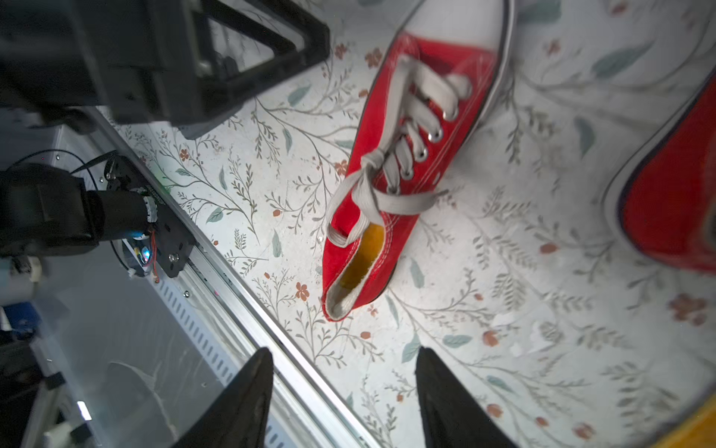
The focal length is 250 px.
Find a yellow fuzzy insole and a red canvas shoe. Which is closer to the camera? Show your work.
Yellow fuzzy insole: pixel (371, 240), depth ≈ 18.0 cm
Red canvas shoe: pixel (433, 92), depth ≈ 15.0 cm
Compare the depths: 15.0 < 18.0
Closer: red canvas shoe
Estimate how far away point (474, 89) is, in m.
0.16
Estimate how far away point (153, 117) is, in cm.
10.5
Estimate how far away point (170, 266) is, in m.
0.35
